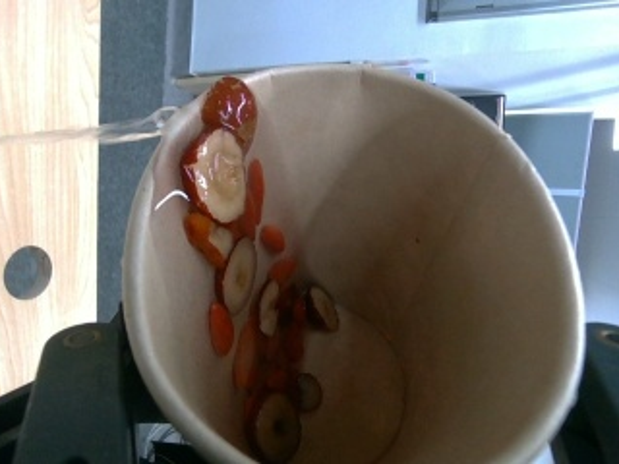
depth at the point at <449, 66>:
1.37 meters
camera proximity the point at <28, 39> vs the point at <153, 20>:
the point at <28, 39>
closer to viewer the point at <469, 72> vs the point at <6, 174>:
the point at <6, 174>
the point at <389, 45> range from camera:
1.35 meters
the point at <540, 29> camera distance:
1.25 meters
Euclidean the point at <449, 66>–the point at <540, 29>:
0.26 meters
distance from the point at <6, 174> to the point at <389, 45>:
1.25 meters
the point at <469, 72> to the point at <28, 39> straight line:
1.37 meters
